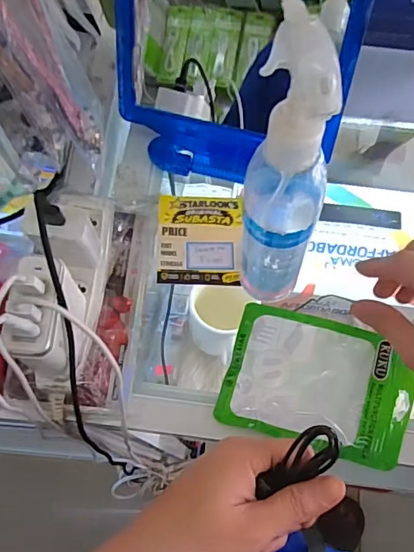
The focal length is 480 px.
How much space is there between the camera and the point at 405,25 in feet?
1.457

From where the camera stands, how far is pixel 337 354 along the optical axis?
36.2cm

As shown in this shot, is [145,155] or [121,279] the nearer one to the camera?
[121,279]

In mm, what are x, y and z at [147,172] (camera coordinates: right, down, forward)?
(-49, -84, 449)

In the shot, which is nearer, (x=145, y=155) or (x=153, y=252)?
(x=153, y=252)

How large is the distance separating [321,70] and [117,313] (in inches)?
9.63

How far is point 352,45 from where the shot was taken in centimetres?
36.3

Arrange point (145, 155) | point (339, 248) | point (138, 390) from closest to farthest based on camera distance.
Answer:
point (138, 390) → point (145, 155) → point (339, 248)

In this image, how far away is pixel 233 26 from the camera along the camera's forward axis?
153.7 cm

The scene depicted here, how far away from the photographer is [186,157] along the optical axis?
1.456ft

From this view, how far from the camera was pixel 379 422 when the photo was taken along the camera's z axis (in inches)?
13.28

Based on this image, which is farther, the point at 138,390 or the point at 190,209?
the point at 190,209

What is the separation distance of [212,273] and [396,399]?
0.179m

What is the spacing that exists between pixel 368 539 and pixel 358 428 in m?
1.131

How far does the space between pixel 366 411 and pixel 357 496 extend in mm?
1104

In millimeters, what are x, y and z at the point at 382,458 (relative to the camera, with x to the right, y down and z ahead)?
(133, 138, 329)

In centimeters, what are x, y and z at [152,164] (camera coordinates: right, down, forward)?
(-4.4, -9.1, 45.0)

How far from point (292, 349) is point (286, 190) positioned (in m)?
0.139

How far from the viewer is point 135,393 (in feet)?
1.197

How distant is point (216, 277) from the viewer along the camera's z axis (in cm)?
40.1

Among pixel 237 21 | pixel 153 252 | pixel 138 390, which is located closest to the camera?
pixel 138 390

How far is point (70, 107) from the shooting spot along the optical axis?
371 mm

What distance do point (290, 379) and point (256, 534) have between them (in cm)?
14.0
